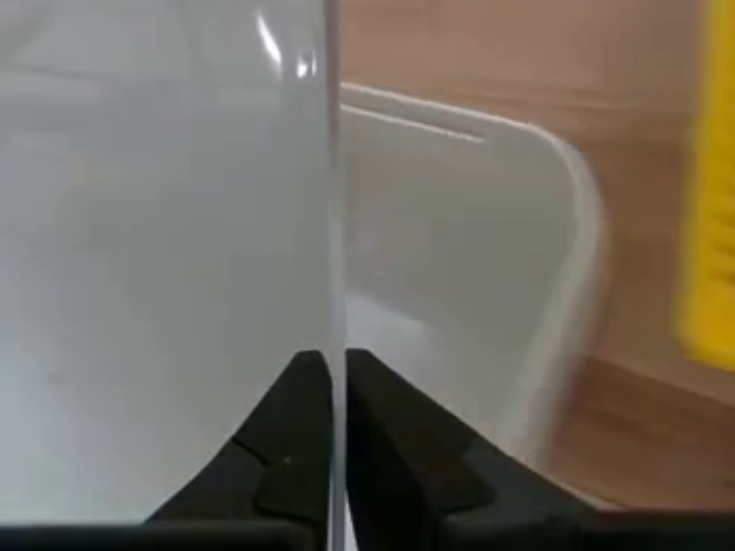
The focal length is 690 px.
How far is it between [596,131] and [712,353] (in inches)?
4.33

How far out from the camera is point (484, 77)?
263 mm

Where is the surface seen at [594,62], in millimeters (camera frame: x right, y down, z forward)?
(76, -73, 245)

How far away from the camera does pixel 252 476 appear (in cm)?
6.5

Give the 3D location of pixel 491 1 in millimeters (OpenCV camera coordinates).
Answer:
(45, -103, 263)

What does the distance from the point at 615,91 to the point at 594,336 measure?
0.083 metres

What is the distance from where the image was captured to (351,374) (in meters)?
0.094

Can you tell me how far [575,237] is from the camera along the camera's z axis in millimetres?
246

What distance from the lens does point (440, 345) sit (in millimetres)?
268

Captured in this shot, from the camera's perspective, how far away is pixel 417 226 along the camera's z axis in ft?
0.898

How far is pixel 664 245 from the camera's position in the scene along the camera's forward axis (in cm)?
23.3

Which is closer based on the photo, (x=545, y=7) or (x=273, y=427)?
(x=273, y=427)

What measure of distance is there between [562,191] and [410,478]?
19.7 centimetres

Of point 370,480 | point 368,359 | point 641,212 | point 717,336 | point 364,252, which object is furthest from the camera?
point 364,252

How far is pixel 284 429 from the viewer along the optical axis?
7.6 cm

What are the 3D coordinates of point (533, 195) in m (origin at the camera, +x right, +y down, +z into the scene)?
(0.058, -0.029, 0.254)

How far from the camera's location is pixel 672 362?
23.1cm

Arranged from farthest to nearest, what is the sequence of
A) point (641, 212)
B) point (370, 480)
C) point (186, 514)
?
point (641, 212)
point (370, 480)
point (186, 514)

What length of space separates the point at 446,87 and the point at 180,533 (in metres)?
0.254

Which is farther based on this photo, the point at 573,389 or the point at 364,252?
the point at 364,252

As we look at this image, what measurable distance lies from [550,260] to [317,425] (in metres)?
0.187

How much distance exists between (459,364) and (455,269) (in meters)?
0.036

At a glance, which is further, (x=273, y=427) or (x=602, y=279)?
(x=602, y=279)
